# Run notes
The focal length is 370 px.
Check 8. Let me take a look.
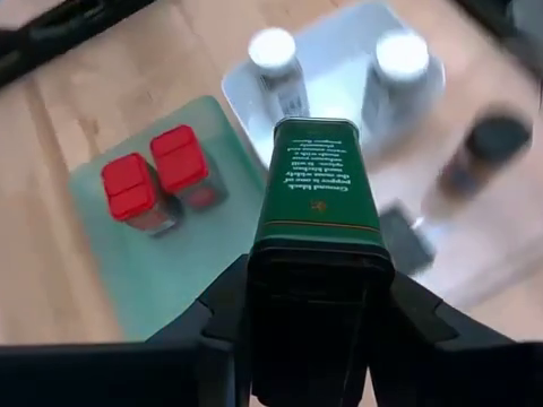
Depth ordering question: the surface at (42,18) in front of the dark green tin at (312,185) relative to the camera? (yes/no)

no

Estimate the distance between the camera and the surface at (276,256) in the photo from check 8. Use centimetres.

7.7 centimeters

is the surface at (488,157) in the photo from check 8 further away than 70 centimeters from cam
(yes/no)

no

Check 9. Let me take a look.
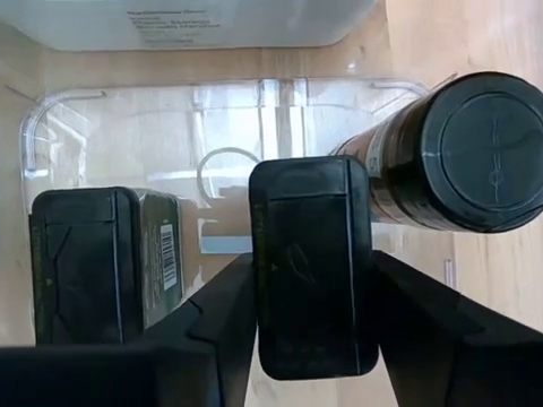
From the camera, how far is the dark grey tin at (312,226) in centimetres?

9.5 centimeters

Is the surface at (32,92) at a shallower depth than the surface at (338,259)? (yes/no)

no

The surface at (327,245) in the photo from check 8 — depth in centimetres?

7.9 centimeters

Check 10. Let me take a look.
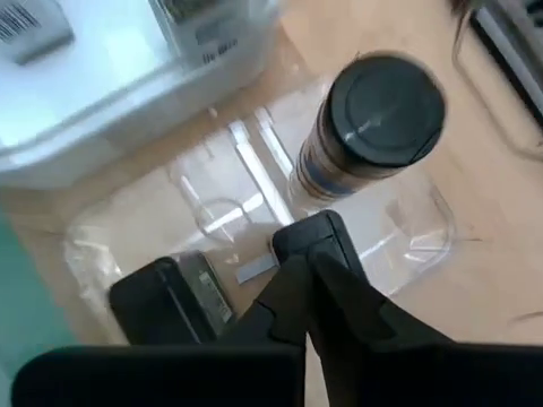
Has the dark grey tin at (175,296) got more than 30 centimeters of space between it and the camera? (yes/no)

no

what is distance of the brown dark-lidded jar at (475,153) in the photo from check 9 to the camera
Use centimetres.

10.0 centimeters

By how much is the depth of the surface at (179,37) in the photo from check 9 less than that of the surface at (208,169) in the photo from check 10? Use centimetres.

5.9 centimeters

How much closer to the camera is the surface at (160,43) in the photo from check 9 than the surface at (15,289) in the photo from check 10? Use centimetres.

3.9 centimeters

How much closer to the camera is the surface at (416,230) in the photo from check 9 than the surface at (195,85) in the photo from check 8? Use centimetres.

27.8 centimeters

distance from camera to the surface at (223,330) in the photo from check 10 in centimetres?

16.3 centimeters

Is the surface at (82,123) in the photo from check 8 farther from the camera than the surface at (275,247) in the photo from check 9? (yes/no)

yes

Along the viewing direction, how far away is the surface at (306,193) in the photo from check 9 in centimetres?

9.5 centimeters

